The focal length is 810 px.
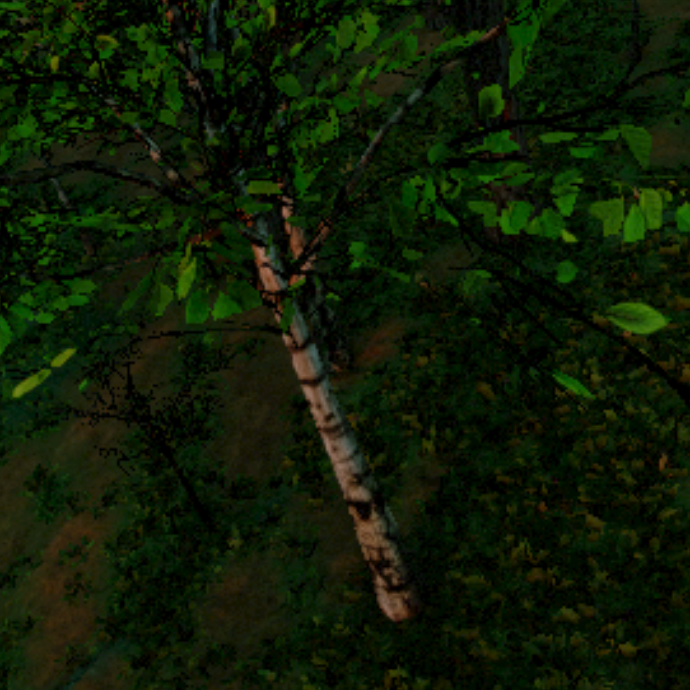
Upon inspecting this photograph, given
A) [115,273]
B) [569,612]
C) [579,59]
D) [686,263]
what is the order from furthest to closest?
[579,59] → [115,273] → [686,263] → [569,612]

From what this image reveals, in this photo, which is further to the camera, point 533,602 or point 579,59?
point 579,59

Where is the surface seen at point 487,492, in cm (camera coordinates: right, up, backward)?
(204, -224, -1220)

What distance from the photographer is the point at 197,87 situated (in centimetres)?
740

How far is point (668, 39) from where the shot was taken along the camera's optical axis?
23789 mm

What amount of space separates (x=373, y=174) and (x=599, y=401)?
12.0 metres

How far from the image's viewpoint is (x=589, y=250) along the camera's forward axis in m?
16.1

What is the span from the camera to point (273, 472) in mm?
15277

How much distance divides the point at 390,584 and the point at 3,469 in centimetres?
1169

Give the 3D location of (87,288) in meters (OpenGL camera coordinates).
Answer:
(-2.55, 0.52, -7.84)

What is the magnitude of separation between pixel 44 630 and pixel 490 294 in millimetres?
10687

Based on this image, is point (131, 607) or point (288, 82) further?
point (131, 607)

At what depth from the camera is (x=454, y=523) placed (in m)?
11.8

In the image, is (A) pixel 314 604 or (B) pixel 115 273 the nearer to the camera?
(A) pixel 314 604

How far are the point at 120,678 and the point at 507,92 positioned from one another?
42.6ft

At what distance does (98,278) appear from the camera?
2227cm

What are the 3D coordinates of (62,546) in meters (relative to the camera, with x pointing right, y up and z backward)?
(-5.83, -4.16, -15.86)

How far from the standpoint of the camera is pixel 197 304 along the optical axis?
542cm

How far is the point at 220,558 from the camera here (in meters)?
13.4

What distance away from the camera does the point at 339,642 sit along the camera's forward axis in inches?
424

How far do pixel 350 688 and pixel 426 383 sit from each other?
612 cm

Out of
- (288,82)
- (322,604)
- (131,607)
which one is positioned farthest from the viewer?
(131,607)

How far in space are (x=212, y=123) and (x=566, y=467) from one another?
715cm
